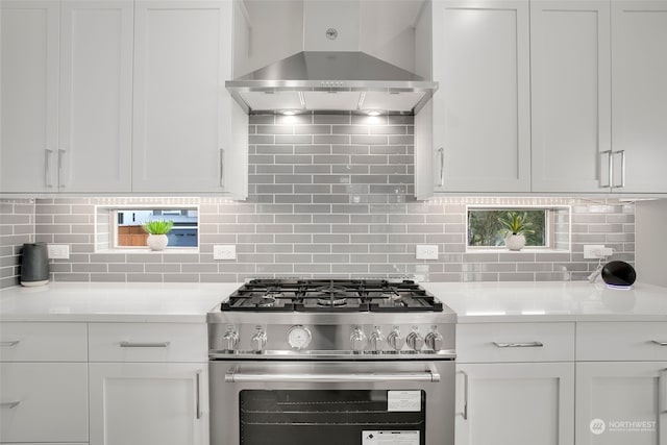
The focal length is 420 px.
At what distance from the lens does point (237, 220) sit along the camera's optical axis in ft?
7.98

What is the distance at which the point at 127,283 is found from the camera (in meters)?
2.40

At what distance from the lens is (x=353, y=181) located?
2441 millimetres

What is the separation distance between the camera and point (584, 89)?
2070 millimetres

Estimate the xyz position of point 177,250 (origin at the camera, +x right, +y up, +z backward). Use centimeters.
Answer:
(-93, -17, -248)

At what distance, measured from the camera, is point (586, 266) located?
97.3 inches

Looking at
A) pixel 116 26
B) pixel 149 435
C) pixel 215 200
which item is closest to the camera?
pixel 149 435

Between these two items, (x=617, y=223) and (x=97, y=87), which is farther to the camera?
(x=617, y=223)

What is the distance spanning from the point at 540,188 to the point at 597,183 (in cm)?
29

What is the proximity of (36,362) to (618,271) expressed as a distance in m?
2.86

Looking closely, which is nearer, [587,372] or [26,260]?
[587,372]

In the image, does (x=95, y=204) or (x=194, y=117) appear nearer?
(x=194, y=117)

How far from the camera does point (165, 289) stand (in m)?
2.25

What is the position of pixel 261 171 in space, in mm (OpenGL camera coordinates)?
(-426, 300, -2439)

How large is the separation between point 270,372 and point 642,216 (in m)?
2.28

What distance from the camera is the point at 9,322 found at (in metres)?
1.72

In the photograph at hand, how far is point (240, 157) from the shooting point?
89.4 inches

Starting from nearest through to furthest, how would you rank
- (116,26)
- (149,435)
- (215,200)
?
(149,435) < (116,26) < (215,200)

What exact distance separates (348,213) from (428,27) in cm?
107

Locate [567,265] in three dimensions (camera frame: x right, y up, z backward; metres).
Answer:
(1.39, -0.25, -2.47)

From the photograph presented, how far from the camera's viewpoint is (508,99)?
2057 millimetres

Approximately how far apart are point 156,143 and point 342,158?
1002 mm

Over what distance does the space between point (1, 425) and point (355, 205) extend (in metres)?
1.93
